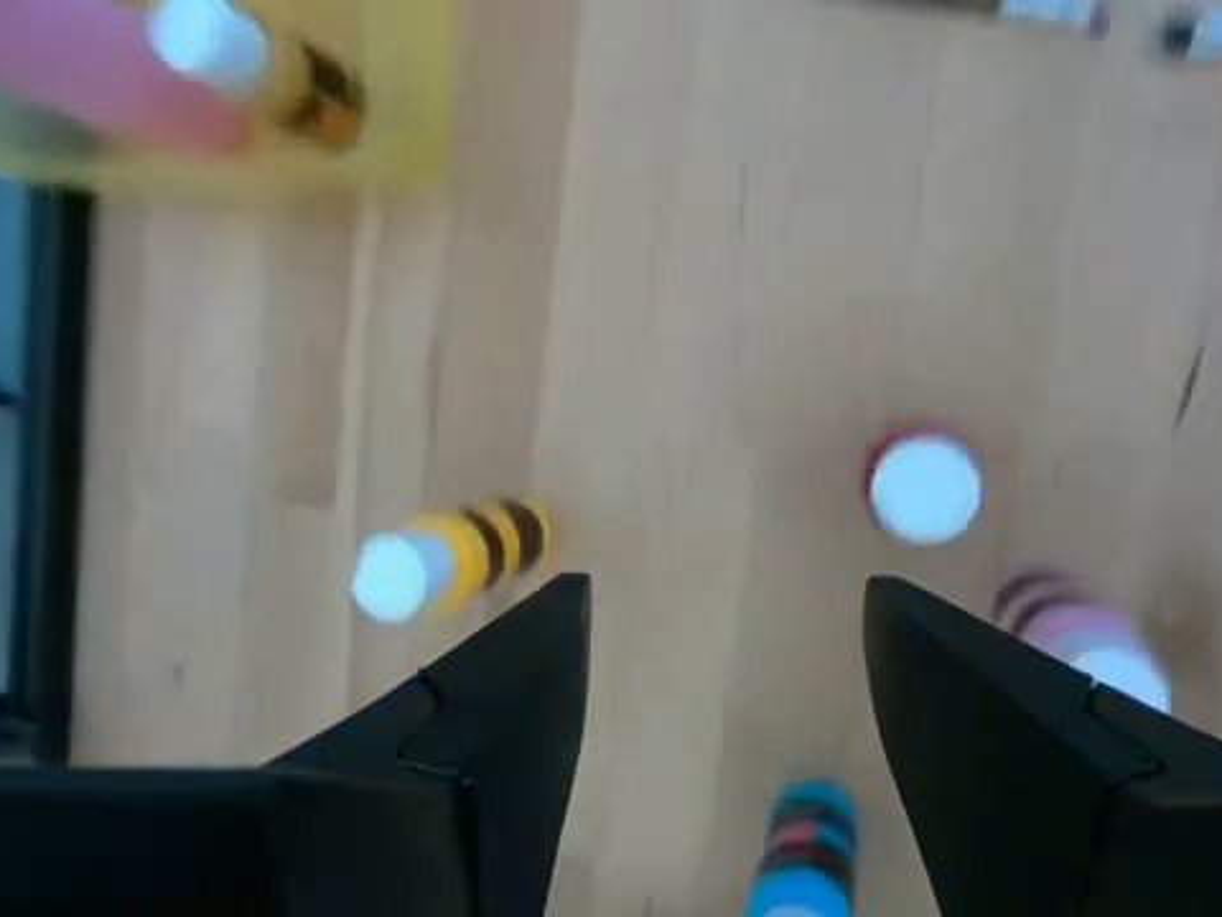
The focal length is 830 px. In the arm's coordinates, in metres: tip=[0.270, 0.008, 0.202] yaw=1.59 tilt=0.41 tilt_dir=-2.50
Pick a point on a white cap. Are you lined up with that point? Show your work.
White cap: pixel (927, 475)
Going straight down, the gripper lands at: (815, 505)
Offset right in the image ≈ 0.033 m
Offset up in the image ≈ 0.014 m
Image right, in the arm's axes = (cos(yaw), sin(yaw)) = (cos(1.59), sin(1.59)) = (-0.019, 1.000)
Image up, in the arm's axes = (-sin(yaw), cos(yaw)) = (-1.000, -0.019)
Move = offset right × image right + offset up × image up = 0.033 × (-0.019, 1.000) + 0.014 × (-1.000, -0.019) = (-0.015, 0.033) m
New position = tip + move = (0.270, 0.008) + (-0.015, 0.033) = (0.255, 0.041) m
Distance to move = √((-0.015)² + 0.033²) = 0.036 m
Lined up (within 0.02 m)? 0.036 ≥ 0.02, so no
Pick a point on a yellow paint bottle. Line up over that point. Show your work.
Yellow paint bottle: pixel (434, 561)
Going straight down, the gripper lands at: (815, 505)
Offset right in the image ≈ -0.114 m
Offset up in the image ≈ -0.013 m
Image right, in the arm's axes = (cos(yaw), sin(yaw)) = (cos(1.59), sin(1.59)) = (-0.019, 1.000)
Image up, in the arm's axes = (-sin(yaw), cos(yaw)) = (-1.000, -0.019)
Move = offset right × image right + offset up × image up = -0.114 × (-0.019, 1.000) + (-0.013) × (-1.000, -0.019) = (0.015, -0.114) m
New position = tip + move = (0.270, 0.008) + (0.015, -0.114) = (0.285, -0.106) m
Distance to move = √(0.015² + (-0.114)²) = 0.115 m
Lined up already (within 0.02 m)? 0.115 ≥ 0.02, so no
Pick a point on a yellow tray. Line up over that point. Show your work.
Yellow tray: pixel (34, 149)
Going straight down, the gripper lands at: (815, 505)
Offset right in the image ≈ -0.308 m
Offset up in the image ≈ 0.147 m
Image right, in the arm's axes = (cos(yaw), sin(yaw)) = (cos(1.59), sin(1.59)) = (-0.019, 1.000)
Image up, in the arm's axes = (-sin(yaw), cos(yaw)) = (-1.000, -0.019)
Move = offset right × image right + offset up × image up = -0.308 × (-0.019, 1.000) + 0.147 × (-1.000, -0.019) = (-0.141, -0.311) m
New position = tip + move = (0.270, 0.008) + (-0.141, -0.311) = (0.129, -0.303) m
Distance to move = √((-0.141)² + (-0.311)²) = 0.341 m
Lined up already (within 0.02 m)? 0.341 ≥ 0.02, so no
